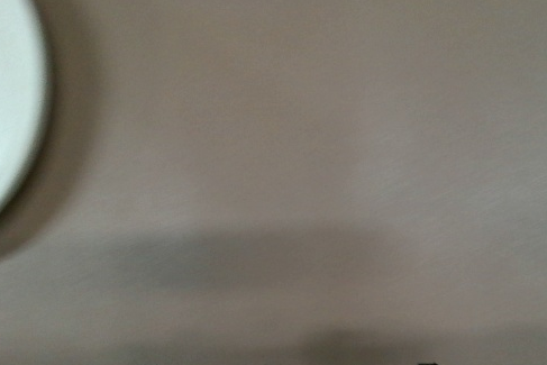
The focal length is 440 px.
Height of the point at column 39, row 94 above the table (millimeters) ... 22
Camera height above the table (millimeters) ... 225
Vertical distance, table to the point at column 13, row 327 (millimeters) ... 0
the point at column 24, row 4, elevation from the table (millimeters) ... 26
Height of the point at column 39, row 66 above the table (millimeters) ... 23
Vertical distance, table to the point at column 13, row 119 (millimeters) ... 22
